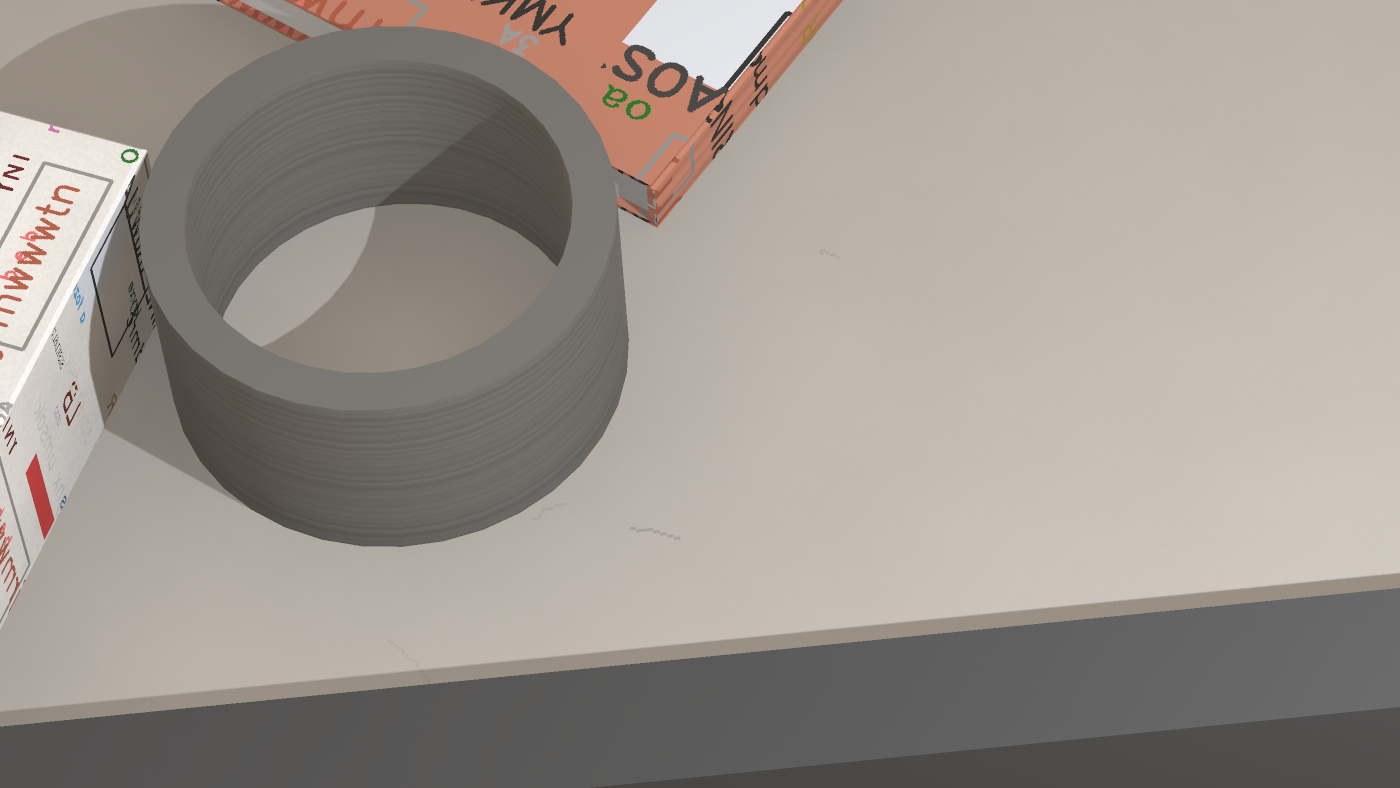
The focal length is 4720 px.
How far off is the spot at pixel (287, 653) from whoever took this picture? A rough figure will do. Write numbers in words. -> Ninety-two centimetres.
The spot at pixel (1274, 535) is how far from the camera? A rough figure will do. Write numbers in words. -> Ninety-three centimetres.
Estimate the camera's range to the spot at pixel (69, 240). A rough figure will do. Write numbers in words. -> Ninety-two centimetres.
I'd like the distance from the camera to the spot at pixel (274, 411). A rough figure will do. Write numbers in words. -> Ninety centimetres.
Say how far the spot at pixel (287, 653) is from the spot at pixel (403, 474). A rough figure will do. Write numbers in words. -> Four centimetres.
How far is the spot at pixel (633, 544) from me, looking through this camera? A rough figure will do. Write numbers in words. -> Ninety-three centimetres.
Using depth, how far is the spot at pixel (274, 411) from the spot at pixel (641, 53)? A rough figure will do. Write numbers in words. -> Thirteen centimetres.
